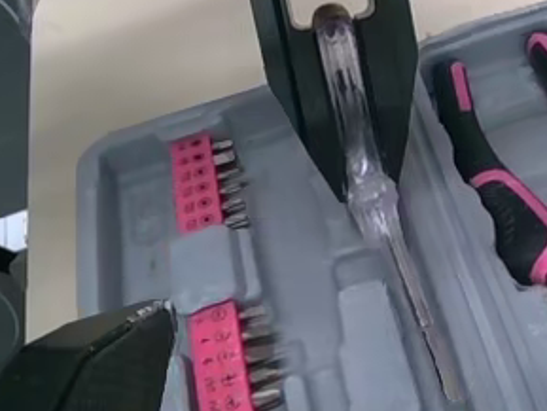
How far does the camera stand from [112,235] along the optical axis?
0.283m

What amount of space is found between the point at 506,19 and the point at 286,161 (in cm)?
9.9

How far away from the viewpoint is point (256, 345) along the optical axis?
235mm

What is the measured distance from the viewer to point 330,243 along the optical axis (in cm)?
25.8

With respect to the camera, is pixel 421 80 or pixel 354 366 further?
pixel 421 80

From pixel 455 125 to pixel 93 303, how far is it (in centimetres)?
13.7

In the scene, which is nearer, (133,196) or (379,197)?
(379,197)

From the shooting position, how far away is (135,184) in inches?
11.94

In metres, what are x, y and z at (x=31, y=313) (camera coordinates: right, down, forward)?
(-0.092, 0.042, 0.295)

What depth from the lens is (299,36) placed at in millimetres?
208

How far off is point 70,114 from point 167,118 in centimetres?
8.9

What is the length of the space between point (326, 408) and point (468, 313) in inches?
2.00

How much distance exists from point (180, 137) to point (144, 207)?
0.099ft

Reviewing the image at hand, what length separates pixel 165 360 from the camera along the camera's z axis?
0.348ft

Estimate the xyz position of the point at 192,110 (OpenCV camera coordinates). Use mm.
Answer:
(-31, -35, 292)

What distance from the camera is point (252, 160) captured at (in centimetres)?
29.0

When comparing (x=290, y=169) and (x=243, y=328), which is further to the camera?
(x=290, y=169)

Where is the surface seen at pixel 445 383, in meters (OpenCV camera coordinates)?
(0.048, 0.051, 0.204)

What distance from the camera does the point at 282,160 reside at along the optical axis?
287 mm

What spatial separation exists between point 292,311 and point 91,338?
0.170m

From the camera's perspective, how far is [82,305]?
257mm
